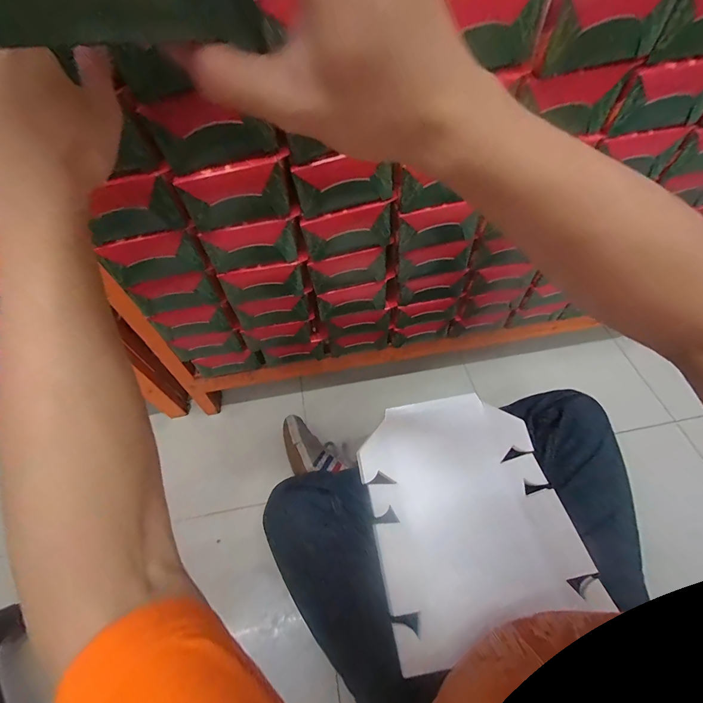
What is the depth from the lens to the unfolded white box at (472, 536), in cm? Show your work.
Edges: (386, 411), (467, 651)
Real span across the line of sight ≈ 38.5 cm
Apparent span = √((467 - 386)² + (651 - 411)²) = 253 px
Focal length ≈ 350 px
Distance from the camera = focal length × real span / apparent span = 350 × 38.5 / 253 = 53.3 cm
